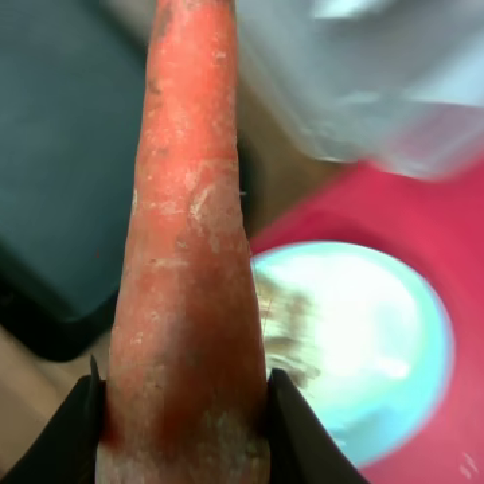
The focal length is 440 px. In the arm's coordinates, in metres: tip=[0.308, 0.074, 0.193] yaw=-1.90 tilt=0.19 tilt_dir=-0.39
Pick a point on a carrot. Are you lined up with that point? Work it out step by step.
Carrot: at (187, 374)
Where the gripper would land: (182, 397)
Error right in the picture: about 0.000 m
Error up in the picture: about 0.013 m
Picture right, in the arm's axes = (cos(yaw), sin(yaw)) = (cos(-1.90), sin(-1.90)) = (-0.323, -0.946)
Picture up, in the arm's axes = (-sin(yaw), cos(yaw)) = (0.946, -0.323)
Move = error right * picture right + error up * picture up = 0.000 * (-0.323, -0.946) + 0.013 * (0.946, -0.323) = (0.012, -0.004) m
New position = tip + move = (0.308, 0.074) + (0.012, -0.004) = (0.320, 0.070) m
Distance to move = sqrt(0.012^2 + (-0.004)^2) = 0.013 m
Lined up (within 0.02 m)? 0.013 < 0.02, so yes
